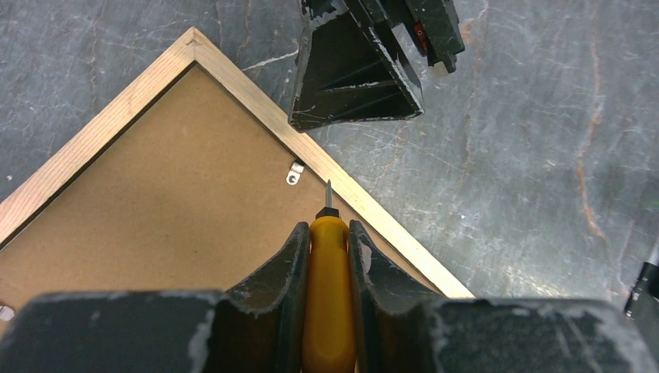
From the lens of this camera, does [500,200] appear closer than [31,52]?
No

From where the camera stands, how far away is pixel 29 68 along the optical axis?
207 mm

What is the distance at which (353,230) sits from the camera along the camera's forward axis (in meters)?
0.128

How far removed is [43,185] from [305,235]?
6.91 inches

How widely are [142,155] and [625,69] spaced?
41.7 centimetres

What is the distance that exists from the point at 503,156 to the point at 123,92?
0.285 m

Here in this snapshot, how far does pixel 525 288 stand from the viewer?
11.38 inches

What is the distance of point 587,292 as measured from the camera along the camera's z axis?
0.304 m

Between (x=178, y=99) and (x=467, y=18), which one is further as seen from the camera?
(x=467, y=18)

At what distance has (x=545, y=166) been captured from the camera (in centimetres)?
29.3

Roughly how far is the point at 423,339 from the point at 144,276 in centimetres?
22.7

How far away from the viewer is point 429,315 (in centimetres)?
3.3

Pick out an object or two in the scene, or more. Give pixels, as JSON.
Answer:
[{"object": "yellow-handled screwdriver", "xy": [328, 295]}]

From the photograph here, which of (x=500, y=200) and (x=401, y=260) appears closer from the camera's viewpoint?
(x=401, y=260)

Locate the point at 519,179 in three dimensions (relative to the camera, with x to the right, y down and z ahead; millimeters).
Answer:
(158, -7, 287)

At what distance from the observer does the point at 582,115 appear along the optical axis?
301mm

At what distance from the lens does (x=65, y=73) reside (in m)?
0.212

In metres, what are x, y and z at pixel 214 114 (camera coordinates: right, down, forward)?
(-0.080, -0.048, 0.222)
